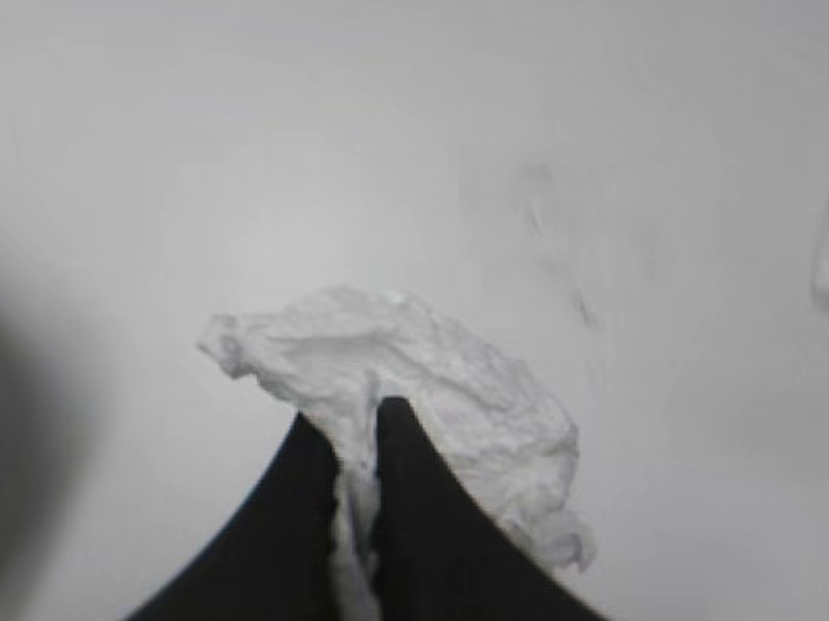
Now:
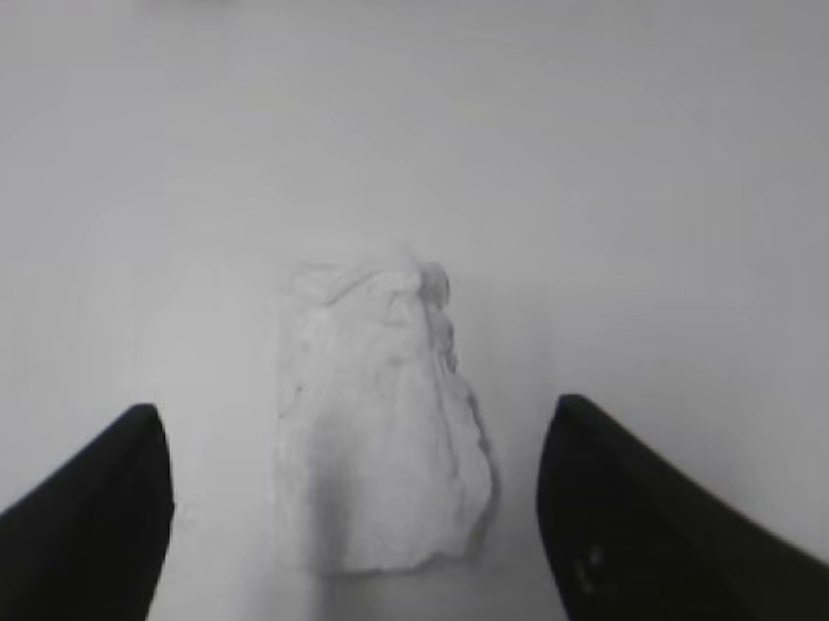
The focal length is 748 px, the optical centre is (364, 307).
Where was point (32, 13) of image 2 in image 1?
out of view
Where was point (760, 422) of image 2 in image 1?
out of view
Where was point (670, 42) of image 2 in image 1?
out of view
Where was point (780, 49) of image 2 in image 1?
out of view
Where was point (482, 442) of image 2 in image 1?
out of view
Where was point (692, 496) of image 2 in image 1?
on the gripper
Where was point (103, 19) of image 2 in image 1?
out of view
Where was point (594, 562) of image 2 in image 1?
on the gripper
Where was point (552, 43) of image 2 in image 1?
out of view
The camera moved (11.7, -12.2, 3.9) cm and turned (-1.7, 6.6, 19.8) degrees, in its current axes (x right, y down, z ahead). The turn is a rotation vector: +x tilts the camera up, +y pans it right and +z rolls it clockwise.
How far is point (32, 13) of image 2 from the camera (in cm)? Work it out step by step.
Same point in image 1: out of view, so can't triangulate
Estimated depth ≈ 23.8 cm
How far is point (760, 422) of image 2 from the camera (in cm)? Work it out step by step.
Same point in image 1: out of view, so can't triangulate
Estimated depth ≈ 20.3 cm
